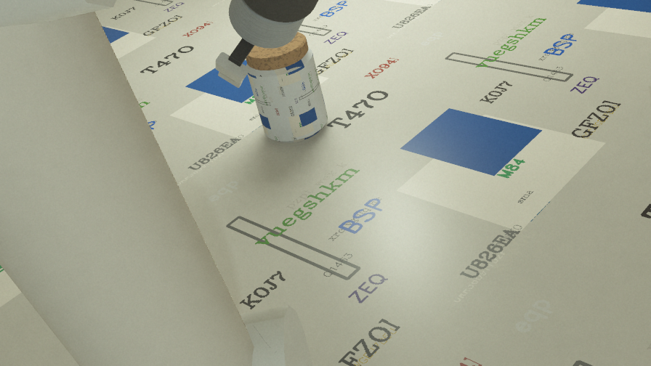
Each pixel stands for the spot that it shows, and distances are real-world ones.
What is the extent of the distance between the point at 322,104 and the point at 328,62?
17.1 cm

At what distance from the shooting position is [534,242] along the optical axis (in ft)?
2.36

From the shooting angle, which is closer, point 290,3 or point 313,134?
point 290,3

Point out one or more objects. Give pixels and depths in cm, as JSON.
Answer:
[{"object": "jar", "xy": [287, 91], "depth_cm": 90.7}]

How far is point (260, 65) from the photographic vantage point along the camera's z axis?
89.7 cm

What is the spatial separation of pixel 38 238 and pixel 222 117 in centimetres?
79.9

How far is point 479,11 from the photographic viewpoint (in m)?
1.14

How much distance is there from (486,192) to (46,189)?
608 millimetres

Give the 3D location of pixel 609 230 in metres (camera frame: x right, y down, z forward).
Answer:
(0.246, 0.041, 0.713)

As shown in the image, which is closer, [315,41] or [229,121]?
[229,121]

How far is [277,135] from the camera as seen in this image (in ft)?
3.10

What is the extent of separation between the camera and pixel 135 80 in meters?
1.19

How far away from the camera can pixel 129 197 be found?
256mm

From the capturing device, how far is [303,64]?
904 mm

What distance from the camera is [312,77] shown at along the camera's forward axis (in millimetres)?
920

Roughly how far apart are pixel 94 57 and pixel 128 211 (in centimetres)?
5.1

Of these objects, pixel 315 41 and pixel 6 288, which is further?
pixel 315 41

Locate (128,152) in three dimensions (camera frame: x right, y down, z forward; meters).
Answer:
(-0.060, -0.009, 0.251)
